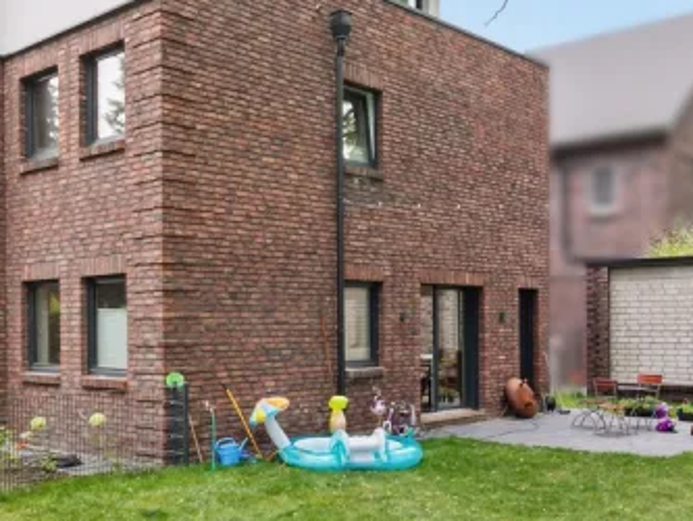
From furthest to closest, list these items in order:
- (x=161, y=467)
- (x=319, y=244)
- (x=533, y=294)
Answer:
1. (x=533, y=294)
2. (x=319, y=244)
3. (x=161, y=467)

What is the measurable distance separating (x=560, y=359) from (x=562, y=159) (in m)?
0.31

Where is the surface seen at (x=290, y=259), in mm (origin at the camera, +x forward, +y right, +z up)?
(11892, -797, -1)

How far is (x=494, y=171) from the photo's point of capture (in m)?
15.9

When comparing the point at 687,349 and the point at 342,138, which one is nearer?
the point at 342,138

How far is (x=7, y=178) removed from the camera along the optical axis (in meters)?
12.6

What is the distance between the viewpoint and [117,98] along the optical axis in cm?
1138

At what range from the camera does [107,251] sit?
1096 centimetres

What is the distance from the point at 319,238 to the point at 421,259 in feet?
7.98

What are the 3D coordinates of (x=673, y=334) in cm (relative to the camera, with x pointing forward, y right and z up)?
(1923, 674, -161)

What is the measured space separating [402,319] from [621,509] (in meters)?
5.81

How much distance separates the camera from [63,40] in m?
11.9

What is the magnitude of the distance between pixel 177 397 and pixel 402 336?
4546mm

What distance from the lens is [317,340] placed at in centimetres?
1220

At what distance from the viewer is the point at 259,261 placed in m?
11.5

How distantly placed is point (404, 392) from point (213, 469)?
14.7ft

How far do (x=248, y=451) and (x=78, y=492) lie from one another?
2.67 metres

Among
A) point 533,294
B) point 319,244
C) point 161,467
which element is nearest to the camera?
point 161,467

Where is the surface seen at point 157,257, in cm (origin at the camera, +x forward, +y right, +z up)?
(1026, -229, 3)

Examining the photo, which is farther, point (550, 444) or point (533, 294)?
point (533, 294)

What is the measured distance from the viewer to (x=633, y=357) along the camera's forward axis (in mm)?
19752

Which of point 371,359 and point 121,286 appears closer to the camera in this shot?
point 121,286

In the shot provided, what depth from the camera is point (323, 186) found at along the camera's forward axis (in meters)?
12.5
